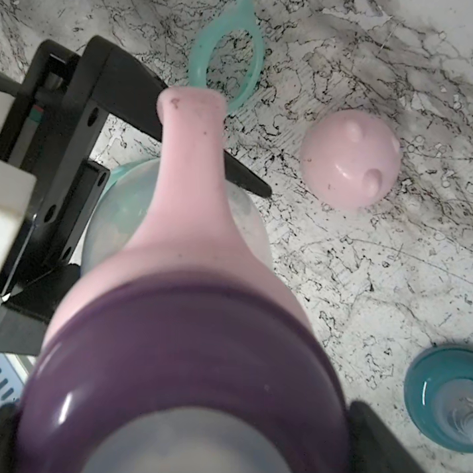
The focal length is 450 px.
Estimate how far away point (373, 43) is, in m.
0.329
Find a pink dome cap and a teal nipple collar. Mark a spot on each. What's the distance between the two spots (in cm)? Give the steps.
Pink dome cap: at (348, 160), depth ≈ 28.7 cm
Teal nipple collar: at (460, 397), depth ≈ 29.5 cm
Offset across the image ≈ 16.5 cm
Depth offset = 29.5 - 28.7 = 0.8 cm
Distance = sqrt(offset across the image^2 + depth offset^2) = sqrt(16.5^2 + 0.8^2) = 16.5 cm
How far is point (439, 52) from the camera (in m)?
0.317
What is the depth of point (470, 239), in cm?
31.5
